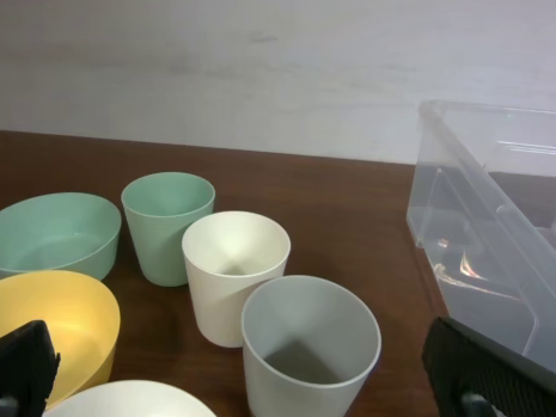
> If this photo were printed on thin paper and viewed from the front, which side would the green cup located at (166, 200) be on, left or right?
Left
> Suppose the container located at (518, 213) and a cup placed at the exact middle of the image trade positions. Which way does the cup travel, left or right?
Right
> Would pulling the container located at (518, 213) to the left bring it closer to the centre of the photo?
Yes
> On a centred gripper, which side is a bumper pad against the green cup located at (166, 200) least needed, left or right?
Right
